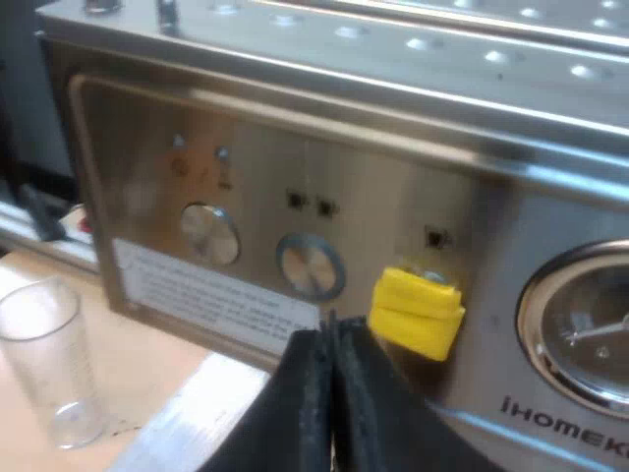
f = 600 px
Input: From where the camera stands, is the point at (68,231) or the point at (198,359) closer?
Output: The point at (198,359)
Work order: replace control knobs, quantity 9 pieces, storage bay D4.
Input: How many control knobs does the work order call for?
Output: 9 pieces
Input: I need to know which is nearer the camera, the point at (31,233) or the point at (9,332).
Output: The point at (9,332)
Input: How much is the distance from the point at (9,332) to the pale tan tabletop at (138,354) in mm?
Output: About 137 mm
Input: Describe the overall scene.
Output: A shiny metal appliance with round knobs and a round dial stands on a pale tan surface. A yellow object is against its front, and a clear glass stands to the left. Dark gripper fingers reach in from the bottom of the picture.
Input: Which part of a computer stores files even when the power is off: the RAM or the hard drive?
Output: The hard drive
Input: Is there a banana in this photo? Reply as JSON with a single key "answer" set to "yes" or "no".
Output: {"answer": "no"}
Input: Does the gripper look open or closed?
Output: The gripper looks closed, with its dark fingers close together.
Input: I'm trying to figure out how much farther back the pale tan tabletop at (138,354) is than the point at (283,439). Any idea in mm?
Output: About 414 mm
